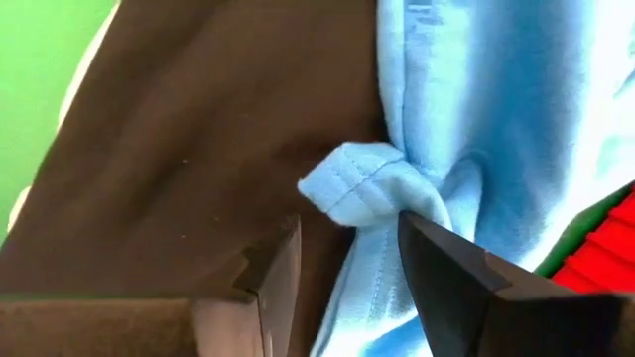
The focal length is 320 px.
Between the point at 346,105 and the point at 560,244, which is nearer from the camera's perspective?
the point at 346,105

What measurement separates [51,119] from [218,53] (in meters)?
0.090

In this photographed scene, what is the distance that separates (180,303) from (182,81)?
95 mm

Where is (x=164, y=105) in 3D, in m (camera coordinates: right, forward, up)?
(-0.053, 0.112, 0.026)

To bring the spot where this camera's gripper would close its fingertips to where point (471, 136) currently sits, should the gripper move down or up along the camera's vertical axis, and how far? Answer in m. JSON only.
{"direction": "up", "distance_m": 0.035}

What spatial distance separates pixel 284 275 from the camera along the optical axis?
0.255 feet

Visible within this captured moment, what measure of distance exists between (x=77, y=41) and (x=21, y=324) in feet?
0.454

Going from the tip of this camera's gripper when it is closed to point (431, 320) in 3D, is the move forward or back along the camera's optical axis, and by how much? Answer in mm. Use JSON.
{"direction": "back", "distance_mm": 25}

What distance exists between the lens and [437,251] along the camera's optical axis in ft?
0.259

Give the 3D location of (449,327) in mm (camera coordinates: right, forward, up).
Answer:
(31, 75, -35)

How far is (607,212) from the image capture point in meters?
0.329

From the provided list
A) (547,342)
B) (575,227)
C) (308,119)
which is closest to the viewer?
(547,342)

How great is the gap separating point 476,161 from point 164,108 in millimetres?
119

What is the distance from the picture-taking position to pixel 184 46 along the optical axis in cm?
10.9

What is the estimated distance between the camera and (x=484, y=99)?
120 millimetres

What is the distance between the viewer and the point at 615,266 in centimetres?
30.1

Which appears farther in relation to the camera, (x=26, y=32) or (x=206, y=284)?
(x=26, y=32)

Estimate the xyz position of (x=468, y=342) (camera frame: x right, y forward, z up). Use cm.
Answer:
(3.2, 6.7, -3.4)

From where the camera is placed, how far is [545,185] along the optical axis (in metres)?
0.115

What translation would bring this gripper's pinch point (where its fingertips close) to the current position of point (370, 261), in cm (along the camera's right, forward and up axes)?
(1.0, 1.1, -1.2)

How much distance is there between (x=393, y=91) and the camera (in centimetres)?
12.1

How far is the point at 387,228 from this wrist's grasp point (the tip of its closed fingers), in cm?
1.9

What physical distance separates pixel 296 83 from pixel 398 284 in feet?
0.273

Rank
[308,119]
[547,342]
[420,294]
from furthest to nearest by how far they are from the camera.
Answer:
[308,119]
[420,294]
[547,342]

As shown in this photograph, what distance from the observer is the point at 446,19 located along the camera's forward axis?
11.3 cm

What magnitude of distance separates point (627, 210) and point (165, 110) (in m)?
0.413

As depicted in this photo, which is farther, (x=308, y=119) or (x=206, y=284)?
(x=308, y=119)
